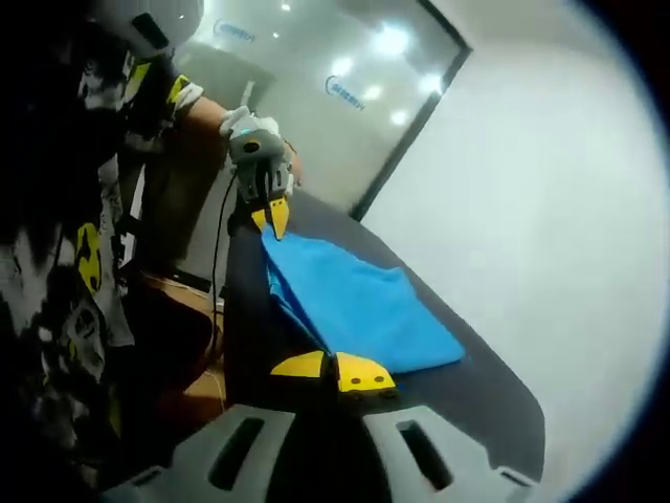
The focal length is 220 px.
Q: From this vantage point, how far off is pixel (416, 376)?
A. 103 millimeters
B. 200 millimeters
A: B.
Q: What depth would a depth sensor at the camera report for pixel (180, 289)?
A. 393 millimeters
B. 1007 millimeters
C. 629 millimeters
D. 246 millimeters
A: B.
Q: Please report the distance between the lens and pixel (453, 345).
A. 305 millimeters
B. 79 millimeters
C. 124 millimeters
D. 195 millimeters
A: A.
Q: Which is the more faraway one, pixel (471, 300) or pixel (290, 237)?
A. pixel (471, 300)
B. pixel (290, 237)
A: A.
